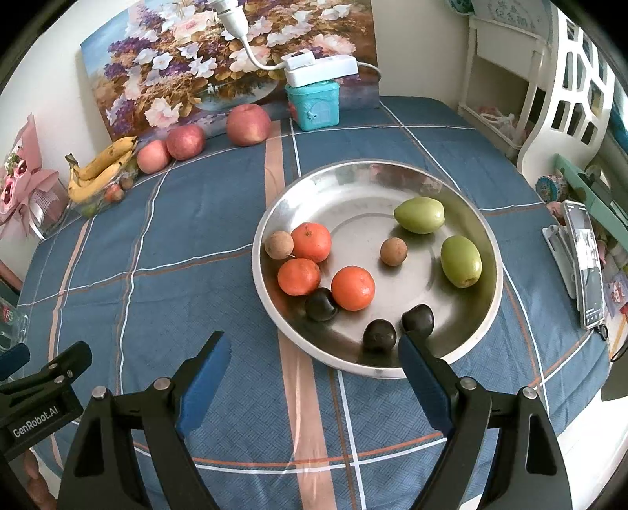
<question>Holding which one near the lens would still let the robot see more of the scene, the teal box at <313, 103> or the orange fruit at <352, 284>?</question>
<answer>the orange fruit</answer>
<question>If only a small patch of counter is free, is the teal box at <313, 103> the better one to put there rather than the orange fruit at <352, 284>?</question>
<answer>no</answer>
